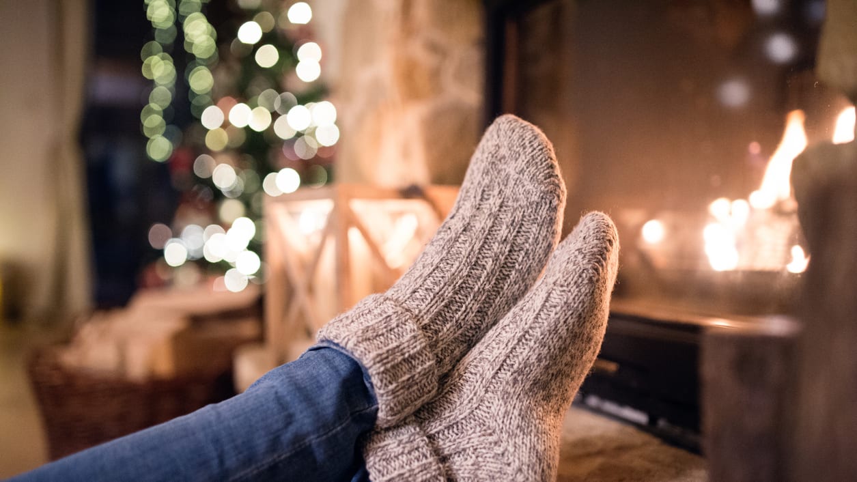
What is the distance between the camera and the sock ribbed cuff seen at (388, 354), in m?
Around 0.524 m.

